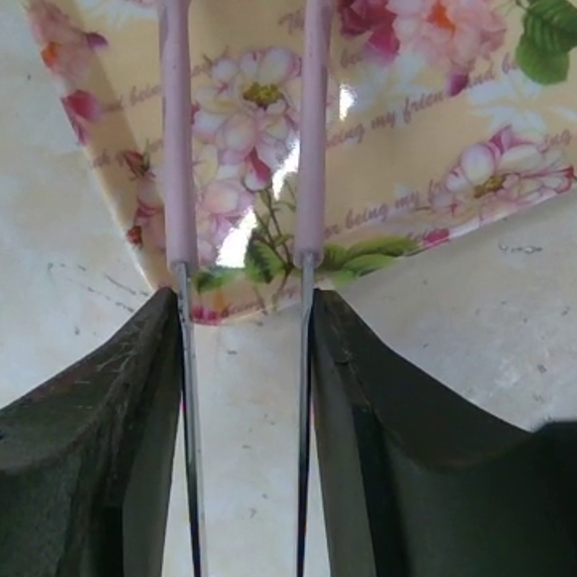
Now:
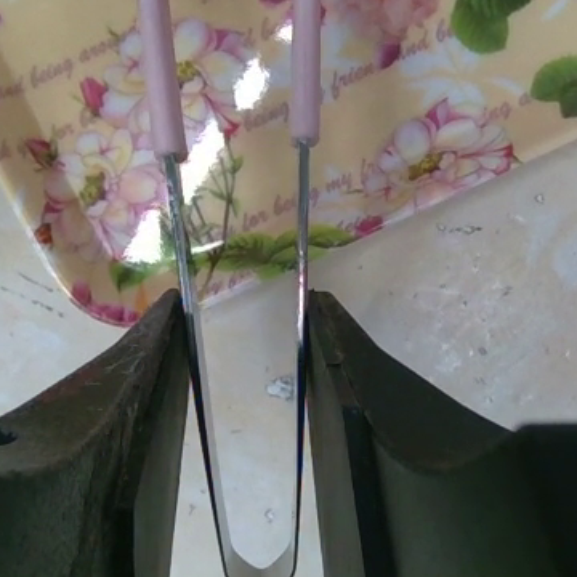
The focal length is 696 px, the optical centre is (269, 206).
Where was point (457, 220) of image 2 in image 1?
[519, 240]
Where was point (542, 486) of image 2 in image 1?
on the gripper
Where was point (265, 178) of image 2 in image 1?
[338, 194]
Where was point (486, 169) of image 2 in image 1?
[548, 187]
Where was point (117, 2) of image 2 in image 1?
[212, 31]
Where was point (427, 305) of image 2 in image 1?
[488, 321]
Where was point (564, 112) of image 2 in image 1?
out of view
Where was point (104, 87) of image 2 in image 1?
[196, 106]
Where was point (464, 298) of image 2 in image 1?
[524, 316]
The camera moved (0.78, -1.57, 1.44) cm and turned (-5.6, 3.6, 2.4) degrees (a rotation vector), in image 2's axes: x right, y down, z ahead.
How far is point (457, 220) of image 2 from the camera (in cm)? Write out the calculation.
Match in image 1: (519, 240)
Lens distortion: small
Corrected for the turn = (519, 240) rotated by (5.6, -3.6, -2.4) degrees = (471, 163)
Parallax in y = 163 − 220 = -57 px
Pixels from centre = 163 − 206 = -43 px
Depth = (focal length × move down − pixels from centre × move ahead) ÷ parallax = (696 × (-1.57) − (-43) × 1.44) ÷ (-57) = (-1092.72 − (-61.92)) ÷ (-57) = -1030.8 ÷ (-57) = 18.1 cm
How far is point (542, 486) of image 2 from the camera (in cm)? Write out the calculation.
Match in image 1: it moves with the camera, so can't triangulate
Estimated depth ≈ 3.7 cm
